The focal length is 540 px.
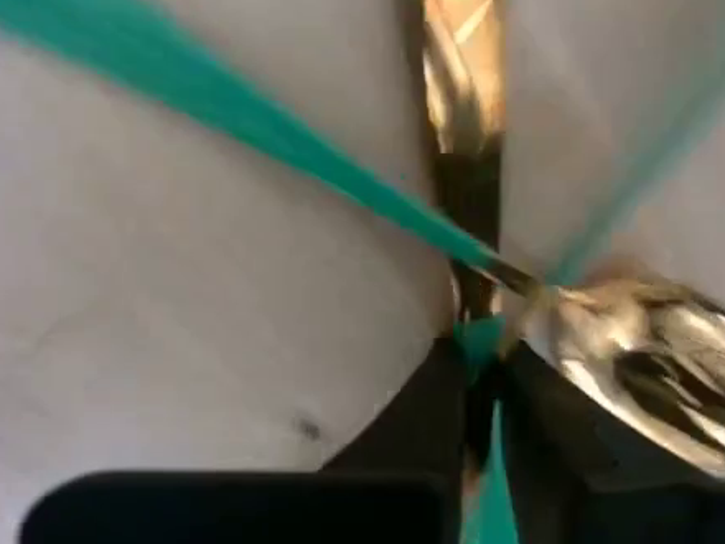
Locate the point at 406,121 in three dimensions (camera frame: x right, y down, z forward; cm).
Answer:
(0.7, -2.4, 8.4)

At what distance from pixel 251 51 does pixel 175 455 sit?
2.92 inches

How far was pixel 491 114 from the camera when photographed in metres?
0.08

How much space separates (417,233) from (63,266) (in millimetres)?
57

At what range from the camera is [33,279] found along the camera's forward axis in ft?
0.30

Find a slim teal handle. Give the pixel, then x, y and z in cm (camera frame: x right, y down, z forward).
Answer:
[495,521], at (2.9, 5.4, 11.2)

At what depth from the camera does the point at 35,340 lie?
0.310 ft

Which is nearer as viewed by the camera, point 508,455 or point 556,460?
point 556,460

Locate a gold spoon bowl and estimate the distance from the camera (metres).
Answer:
[671,373], 0.095 metres

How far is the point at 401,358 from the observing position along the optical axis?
101 millimetres

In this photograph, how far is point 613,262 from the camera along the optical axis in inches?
3.78

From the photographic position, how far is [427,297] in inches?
3.79

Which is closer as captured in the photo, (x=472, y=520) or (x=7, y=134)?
(x=7, y=134)

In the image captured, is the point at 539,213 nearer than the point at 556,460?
No

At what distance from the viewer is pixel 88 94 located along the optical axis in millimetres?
80

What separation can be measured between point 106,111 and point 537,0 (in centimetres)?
6.6

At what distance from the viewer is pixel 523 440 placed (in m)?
0.08

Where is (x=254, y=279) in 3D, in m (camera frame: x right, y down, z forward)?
(-0.018, 0.001, 0.093)

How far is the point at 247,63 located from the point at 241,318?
4.2 cm
